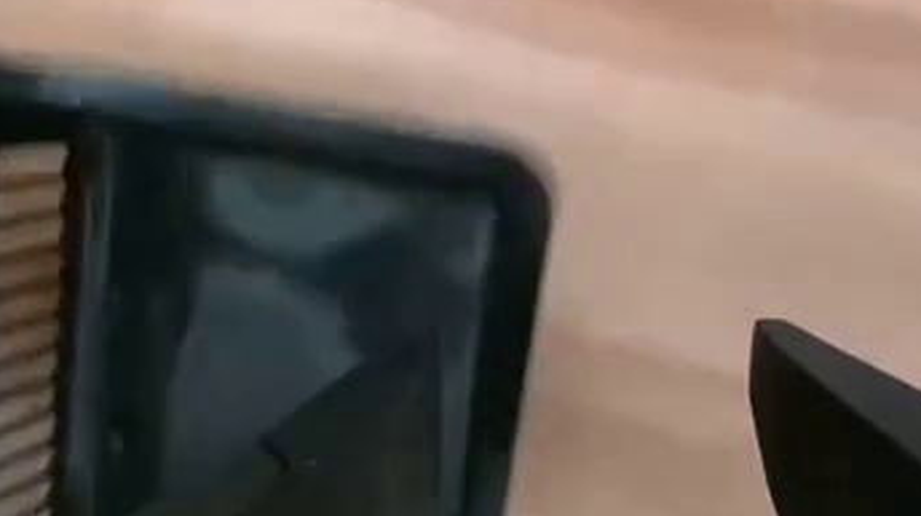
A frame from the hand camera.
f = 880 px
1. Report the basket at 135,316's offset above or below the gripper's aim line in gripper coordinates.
down: 28 millimetres
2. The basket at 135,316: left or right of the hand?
left
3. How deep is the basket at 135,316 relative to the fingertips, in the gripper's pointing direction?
about 65 millimetres
